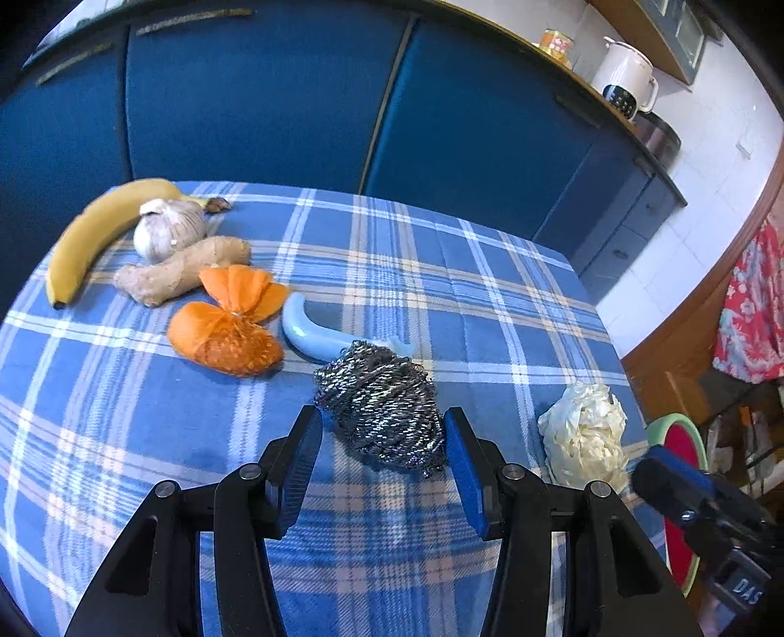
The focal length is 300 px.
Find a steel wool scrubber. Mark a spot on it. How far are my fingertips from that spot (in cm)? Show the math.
Where the fingertips would meet: pixel (384, 413), depth ≈ 13.1 cm
Steel wool scrubber: pixel (379, 397), depth ≈ 10.9 cm
Forward = object depth − fingertip depth = 10.9 − 13.1 = -2.2 cm
Right of the fingertips ≈ -0.2 cm
Down from the fingertips ≈ -1.2 cm
Distance = √(forward² + right² + down²) = √((-2.2)² + (-0.2)² + (-1.2)²) = 2.5 cm
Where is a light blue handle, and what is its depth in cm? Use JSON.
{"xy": [322, 343], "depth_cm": 14.3}
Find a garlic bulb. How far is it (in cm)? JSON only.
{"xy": [170, 226], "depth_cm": 14.4}
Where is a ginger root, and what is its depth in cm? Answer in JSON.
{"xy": [151, 286], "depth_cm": 13.4}
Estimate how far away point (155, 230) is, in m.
0.14
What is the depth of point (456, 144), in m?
0.42
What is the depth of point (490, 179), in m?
0.50
